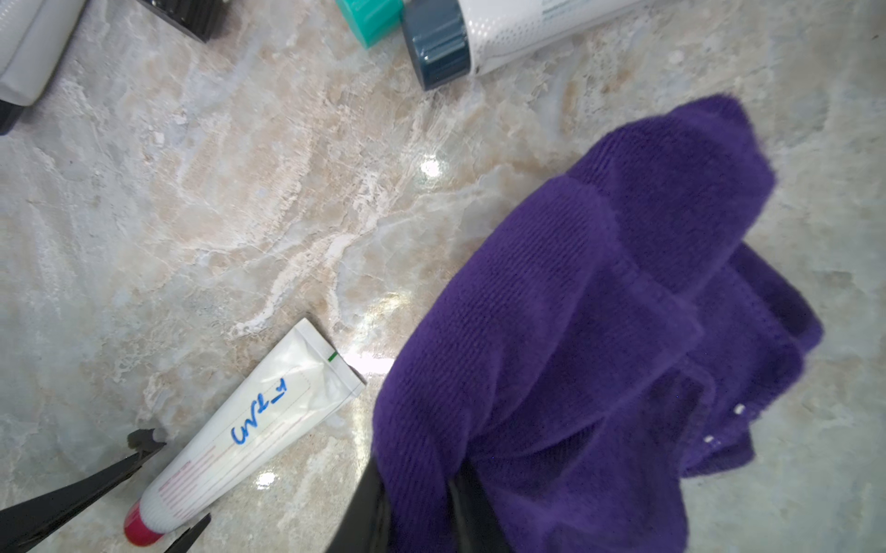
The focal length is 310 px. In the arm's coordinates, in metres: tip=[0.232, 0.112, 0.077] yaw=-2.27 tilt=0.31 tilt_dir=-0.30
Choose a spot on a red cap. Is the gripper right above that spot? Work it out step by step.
Red cap: pixel (134, 526)
Where the gripper would land: (430, 453)
Offset right in the image ≈ -0.191 m
Offset up in the image ≈ -0.110 m
Image right, in the arm's axes = (cos(yaw), sin(yaw)) = (cos(-2.27), sin(-2.27)) = (-0.644, -0.765)
Image up, in the arm's axes = (-sin(yaw), cos(yaw)) = (0.765, -0.644)
Move = offset right × image right + offset up × image up = -0.191 × (-0.644, -0.765) + (-0.110) × (0.765, -0.644) = (0.039, 0.217) m
Target = tip + move = (0.232, 0.112) + (0.039, 0.217) = (0.271, 0.329) m
Distance to move = √(0.039² + 0.217²) = 0.220 m
Lined up (within 0.02 m)? 0.220 ≥ 0.02, so no
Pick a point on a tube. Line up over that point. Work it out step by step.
Tube: pixel (302, 383)
Where the gripper would land: (430, 453)
Offset right in the image ≈ -0.082 m
Offset up in the image ≈ -0.021 m, after correcting for the viewing angle (in raw pixels, the point is above the landing spot)
Image right, in the arm's axes = (cos(yaw), sin(yaw)) = (cos(-2.27), sin(-2.27)) = (-0.644, -0.765)
Image up, in the arm's axes = (-sin(yaw), cos(yaw)) = (0.765, -0.644)
Move = offset right × image right + offset up × image up = -0.082 × (-0.644, -0.765) + (-0.021) × (0.765, -0.644) = (0.037, 0.076) m
Target = tip + move = (0.232, 0.112) + (0.037, 0.076) = (0.269, 0.188) m
Distance to move = √(0.037² + 0.076²) = 0.085 m
Lined up before moving (within 0.02 m)? 0.085 ≥ 0.02, so no
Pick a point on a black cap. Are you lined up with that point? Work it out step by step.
Black cap: pixel (435, 31)
Where the gripper would land: (430, 453)
Offset right in the image ≈ -0.004 m
Offset up in the image ≈ 0.127 m
Image right, in the arm's axes = (cos(yaw), sin(yaw)) = (cos(-2.27), sin(-2.27)) = (-0.644, -0.765)
Image up, in the arm's axes = (-sin(yaw), cos(yaw)) = (0.765, -0.644)
Move = offset right × image right + offset up × image up = -0.004 × (-0.644, -0.765) + 0.127 × (0.765, -0.644) = (0.100, -0.079) m
Target = tip + move = (0.232, 0.112) + (0.100, -0.079) = (0.332, 0.033) m
Distance to move = √(0.100² + (-0.079)²) = 0.127 m
Lined up (within 0.02 m)? 0.127 ≥ 0.02, so no
